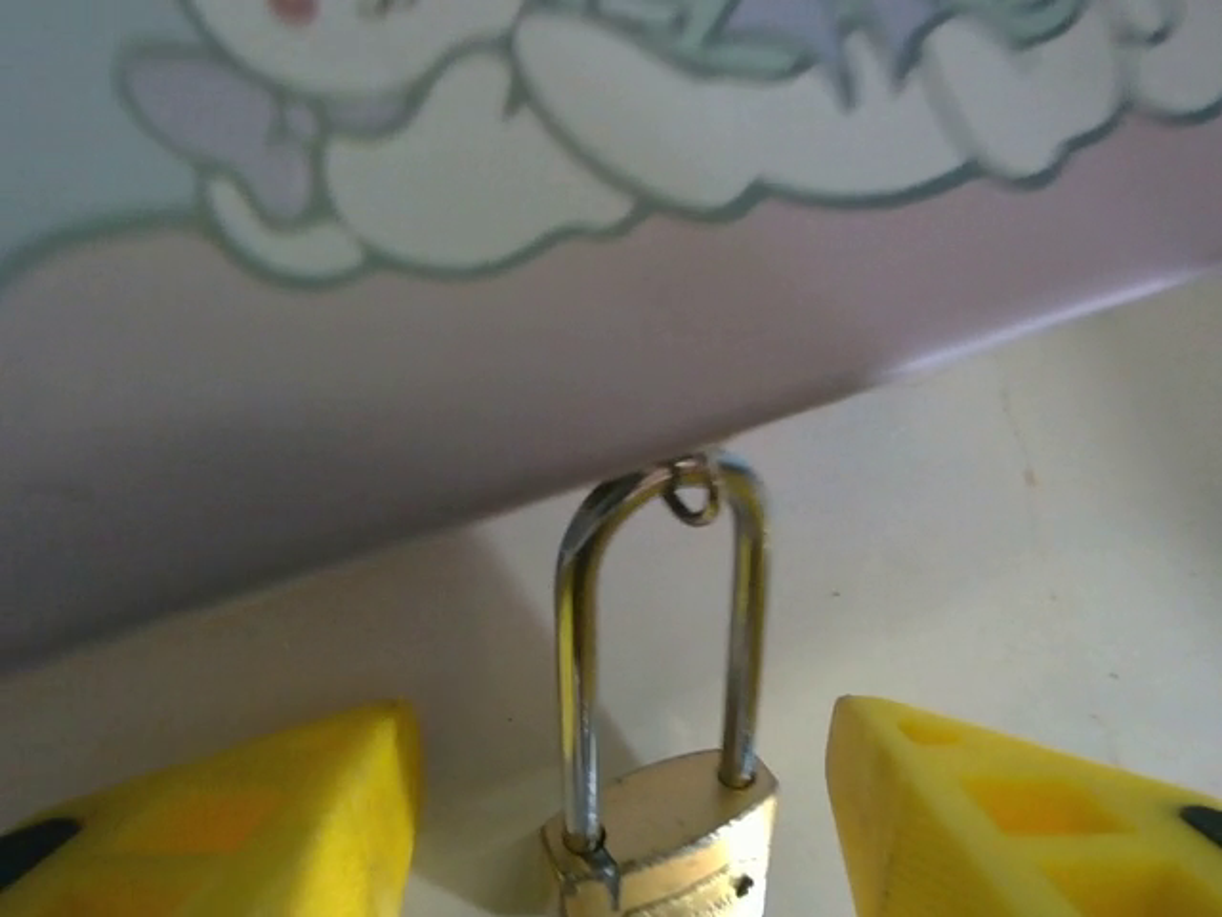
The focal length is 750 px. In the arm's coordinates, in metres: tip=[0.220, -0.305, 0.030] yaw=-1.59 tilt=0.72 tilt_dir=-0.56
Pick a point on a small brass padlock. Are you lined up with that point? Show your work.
Small brass padlock: at (669, 854)
Going straight down, the gripper lands at: (581, 717)
Offset right in the image ≈ 0.002 m
Offset up in the image ≈ -0.013 m
Image right, in the arm's axes = (cos(yaw), sin(yaw)) = (cos(-1.59), sin(-1.59)) = (-0.019, -1.000)
Image up, in the arm's axes = (-sin(yaw), cos(yaw)) = (1.000, -0.019)
Move = offset right × image right + offset up × image up = 0.002 × (-0.019, -1.000) + (-0.013) × (1.000, -0.019) = (-0.013, -0.002) m
Goal = tip + move = (0.220, -0.305) + (-0.013, -0.002) = (0.207, -0.307) m
Length of the move = √((-0.013)² + (-0.002)²) = 0.013 m
Lined up (within 0.02 m)? 0.013 < 0.02, so yes
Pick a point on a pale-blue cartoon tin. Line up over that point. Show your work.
Pale-blue cartoon tin: at (573, 287)
Going straight down, the gripper lands at: (581, 717)
Offset right in the image ≈ -0.029 m
Offset up in the image ≈ 0.032 m
Image right, in the arm's axes = (cos(yaw), sin(yaw)) = (cos(-1.59), sin(-1.59)) = (-0.019, -1.000)
Image up, in the arm's axes = (-sin(yaw), cos(yaw)) = (1.000, -0.019)
Move = offset right × image right + offset up × image up = -0.029 × (-0.019, -1.000) + 0.032 × (1.000, -0.019) = (0.033, 0.028) m
Goal = tip + move = (0.220, -0.305) + (0.033, 0.028) = (0.253, -0.277) m
Length of the move = √(0.033² + 0.028²) = 0.043 m
Lined up already (within 0.02 m)? 0.043 ≥ 0.02, so no
